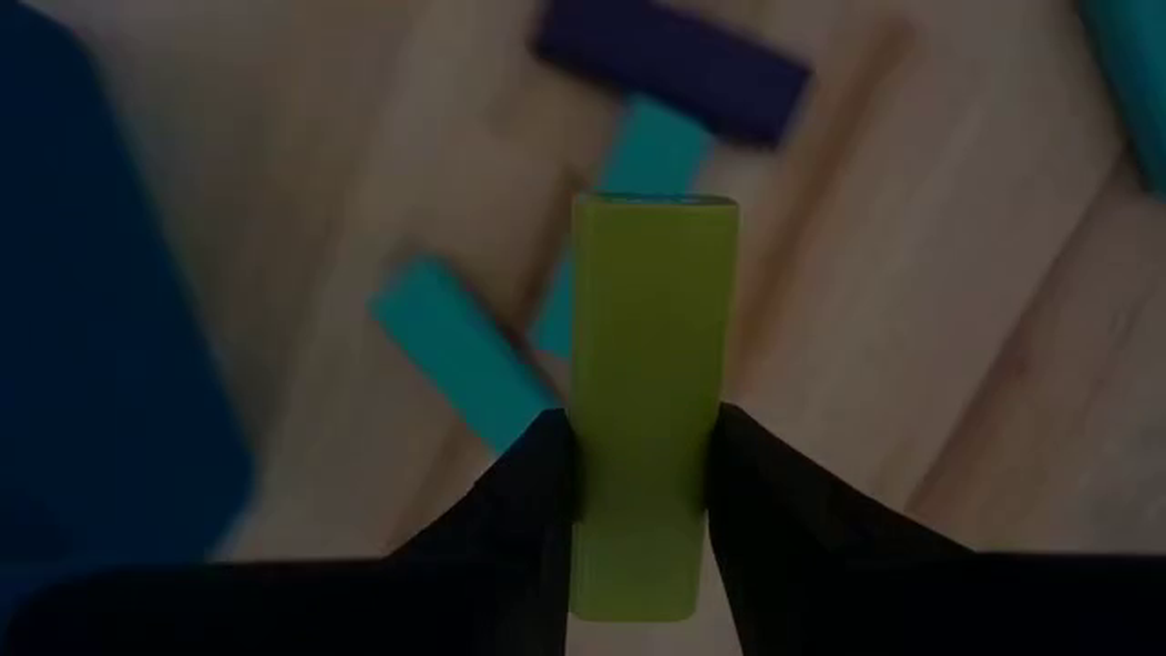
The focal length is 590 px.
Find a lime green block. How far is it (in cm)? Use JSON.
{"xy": [653, 239], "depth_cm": 8.0}
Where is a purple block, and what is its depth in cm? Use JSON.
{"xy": [642, 46], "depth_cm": 15.6}
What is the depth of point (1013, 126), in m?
0.169
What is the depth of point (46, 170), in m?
0.156
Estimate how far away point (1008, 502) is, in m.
0.191
